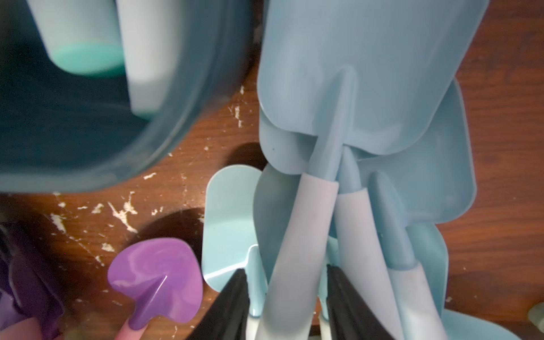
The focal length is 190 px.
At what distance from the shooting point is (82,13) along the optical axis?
7.2 centimetres

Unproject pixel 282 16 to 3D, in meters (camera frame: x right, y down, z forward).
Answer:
(0.003, -0.063, 0.084)

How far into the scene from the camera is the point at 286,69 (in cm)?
9.1

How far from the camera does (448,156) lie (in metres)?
0.105

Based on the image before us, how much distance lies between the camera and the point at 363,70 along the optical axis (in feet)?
0.306

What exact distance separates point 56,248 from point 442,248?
29.8cm

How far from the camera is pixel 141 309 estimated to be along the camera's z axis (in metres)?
0.160

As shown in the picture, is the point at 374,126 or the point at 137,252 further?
the point at 137,252

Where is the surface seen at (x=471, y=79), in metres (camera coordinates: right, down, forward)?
(0.106, -0.046, 0.102)

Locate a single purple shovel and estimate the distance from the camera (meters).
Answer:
[155, 274], 0.152 meters

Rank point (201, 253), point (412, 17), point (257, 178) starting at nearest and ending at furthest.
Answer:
point (412, 17)
point (257, 178)
point (201, 253)

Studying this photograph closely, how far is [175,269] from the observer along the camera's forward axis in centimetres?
14.8

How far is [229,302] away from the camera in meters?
0.070

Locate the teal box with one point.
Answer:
(88, 152)

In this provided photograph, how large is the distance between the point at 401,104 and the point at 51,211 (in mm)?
259

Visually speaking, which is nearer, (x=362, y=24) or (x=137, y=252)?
(x=362, y=24)

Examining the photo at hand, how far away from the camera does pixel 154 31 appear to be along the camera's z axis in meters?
0.080

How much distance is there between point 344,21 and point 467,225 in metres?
0.140

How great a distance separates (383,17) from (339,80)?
1.23 inches
